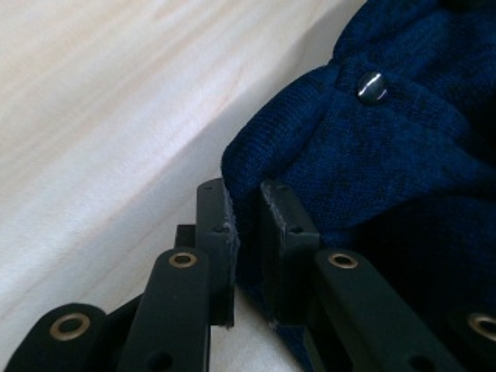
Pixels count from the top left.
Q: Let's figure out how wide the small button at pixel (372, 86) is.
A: 0.4 in
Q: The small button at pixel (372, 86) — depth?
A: 4.5 in
